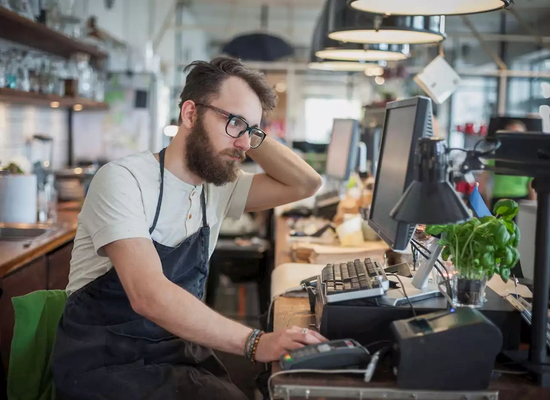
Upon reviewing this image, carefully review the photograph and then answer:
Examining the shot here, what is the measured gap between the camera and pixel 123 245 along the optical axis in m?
1.66

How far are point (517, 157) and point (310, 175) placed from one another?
3.50 ft

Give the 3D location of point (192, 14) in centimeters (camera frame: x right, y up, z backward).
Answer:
(-151, 341, -1191)

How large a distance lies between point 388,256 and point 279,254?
774 millimetres

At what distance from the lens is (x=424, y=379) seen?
1.31 meters

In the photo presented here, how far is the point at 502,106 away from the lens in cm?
835

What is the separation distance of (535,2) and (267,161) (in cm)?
881

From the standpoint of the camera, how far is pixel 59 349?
1.79 m

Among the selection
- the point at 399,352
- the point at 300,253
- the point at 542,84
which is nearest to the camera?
the point at 399,352

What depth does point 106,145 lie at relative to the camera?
6016mm

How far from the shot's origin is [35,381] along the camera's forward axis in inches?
74.7

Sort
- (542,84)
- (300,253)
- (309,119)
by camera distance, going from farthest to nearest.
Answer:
(309,119), (542,84), (300,253)

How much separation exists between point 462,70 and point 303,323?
292 inches

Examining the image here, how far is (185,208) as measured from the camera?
2.00 meters

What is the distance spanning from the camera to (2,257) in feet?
8.78

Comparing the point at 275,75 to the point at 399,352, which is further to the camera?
the point at 275,75

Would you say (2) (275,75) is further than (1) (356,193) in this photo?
Yes

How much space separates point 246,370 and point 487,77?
6284 mm

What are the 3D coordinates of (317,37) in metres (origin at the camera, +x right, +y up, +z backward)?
(0.28, 1.05, -4.20)

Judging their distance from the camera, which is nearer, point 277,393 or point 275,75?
point 277,393

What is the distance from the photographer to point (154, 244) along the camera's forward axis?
1.90 metres

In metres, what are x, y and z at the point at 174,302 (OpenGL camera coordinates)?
(-0.24, -0.25, -1.57)

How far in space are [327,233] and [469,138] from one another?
5233 mm
